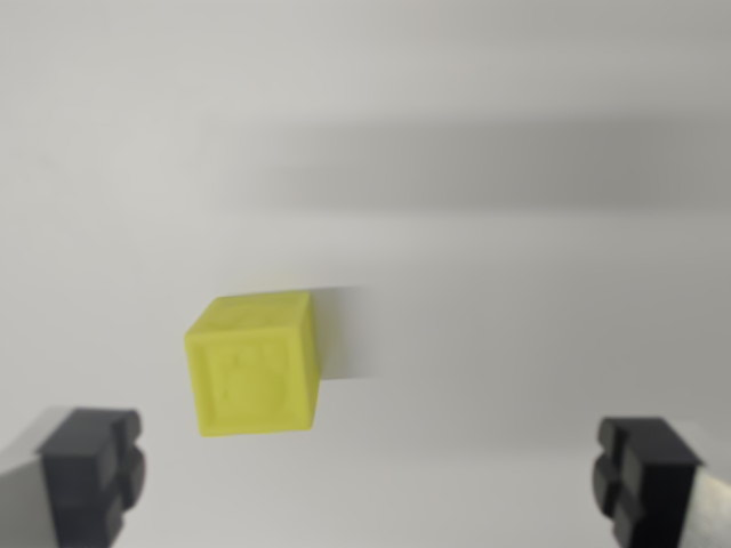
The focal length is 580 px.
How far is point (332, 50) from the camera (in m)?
0.283
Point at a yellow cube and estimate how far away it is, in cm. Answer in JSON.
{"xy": [249, 347], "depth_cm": 27.4}
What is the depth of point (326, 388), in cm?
33.2
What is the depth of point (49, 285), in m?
0.315
